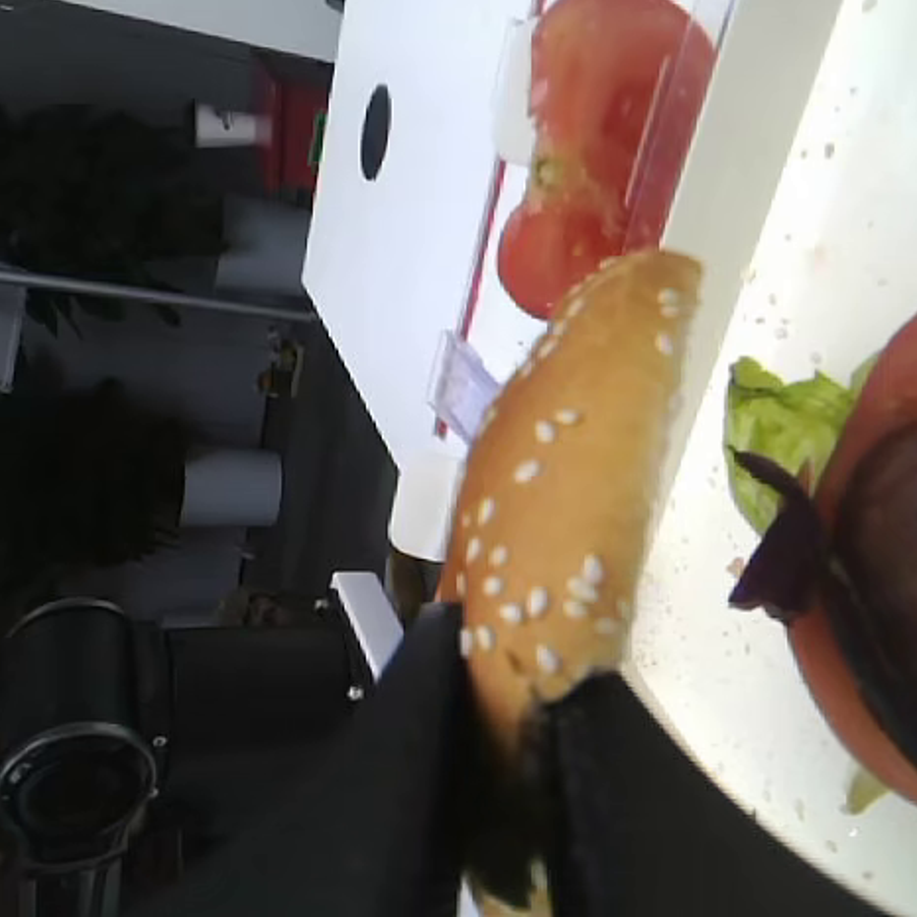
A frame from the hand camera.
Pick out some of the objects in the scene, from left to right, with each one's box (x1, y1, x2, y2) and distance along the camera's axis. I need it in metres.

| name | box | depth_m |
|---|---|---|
| red tomato slice | [498, 193, 622, 319] | 0.272 |
| green lettuce leaf | [726, 358, 874, 533] | 0.197 |
| purple basil leaf | [730, 451, 826, 622] | 0.172 |
| green lettuce leaf | [844, 767, 889, 815] | 0.183 |

